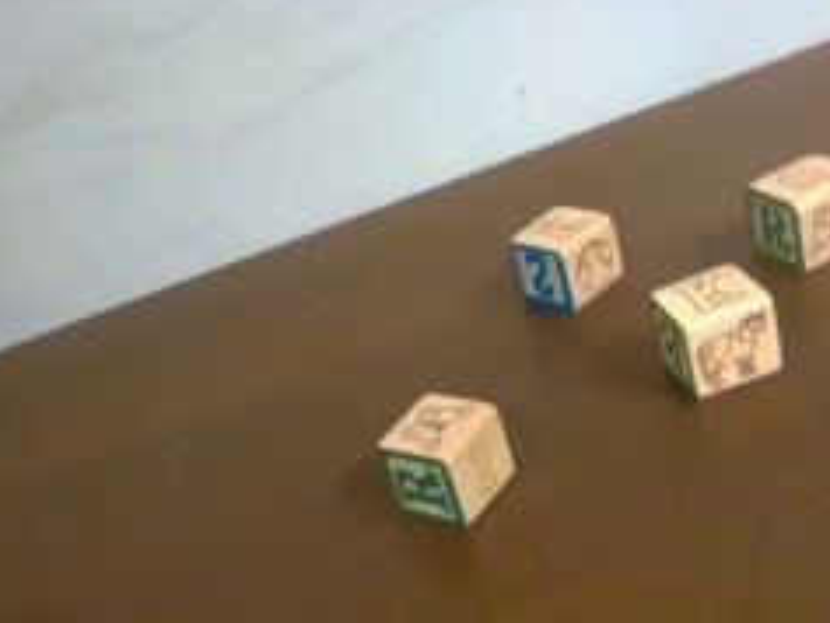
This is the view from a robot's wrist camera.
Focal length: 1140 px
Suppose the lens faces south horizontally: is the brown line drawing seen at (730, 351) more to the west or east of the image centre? West
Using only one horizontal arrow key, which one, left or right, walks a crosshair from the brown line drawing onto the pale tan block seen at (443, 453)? Left
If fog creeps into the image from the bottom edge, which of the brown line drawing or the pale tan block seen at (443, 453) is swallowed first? The pale tan block
